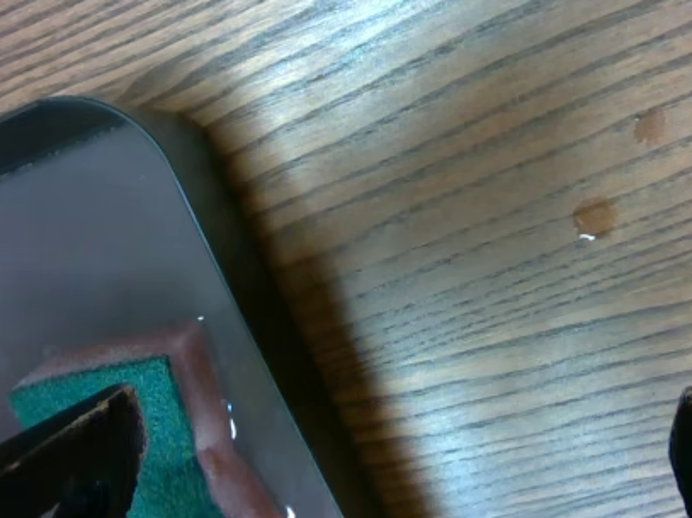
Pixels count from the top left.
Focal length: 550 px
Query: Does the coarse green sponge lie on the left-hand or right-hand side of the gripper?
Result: Left.
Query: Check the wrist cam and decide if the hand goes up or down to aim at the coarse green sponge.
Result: Down.
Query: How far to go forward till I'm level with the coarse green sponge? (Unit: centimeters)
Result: 4.9cm.
